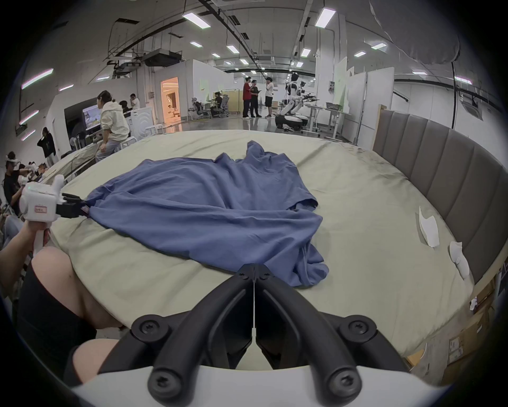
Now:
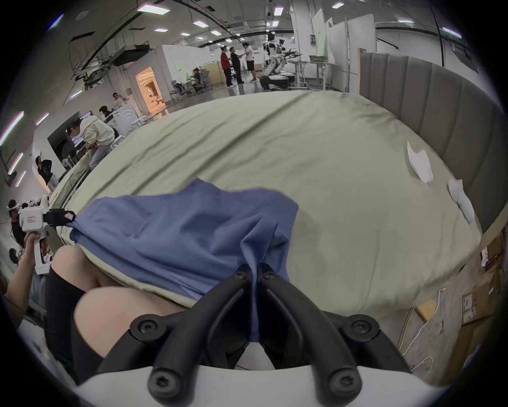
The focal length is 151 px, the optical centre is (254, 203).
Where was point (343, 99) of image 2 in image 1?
[360, 154]
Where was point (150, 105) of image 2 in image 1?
[166, 115]
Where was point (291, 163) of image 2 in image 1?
[326, 223]
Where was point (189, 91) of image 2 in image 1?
[206, 112]
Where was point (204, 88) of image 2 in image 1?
[221, 113]
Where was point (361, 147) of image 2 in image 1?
[382, 212]
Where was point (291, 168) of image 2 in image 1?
[326, 229]
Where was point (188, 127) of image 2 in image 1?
[210, 153]
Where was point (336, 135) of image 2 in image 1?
[360, 196]
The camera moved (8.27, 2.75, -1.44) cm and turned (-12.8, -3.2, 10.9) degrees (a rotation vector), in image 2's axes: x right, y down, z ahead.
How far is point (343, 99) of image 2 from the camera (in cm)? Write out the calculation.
Same point in image 1: (360, 154)
Lens distortion: too large to triangulate
Depth ≈ 59.2 cm
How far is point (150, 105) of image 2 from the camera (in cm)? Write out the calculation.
Same point in image 1: (166, 115)
Lens distortion: too large to triangulate
Depth ≈ 529.5 cm
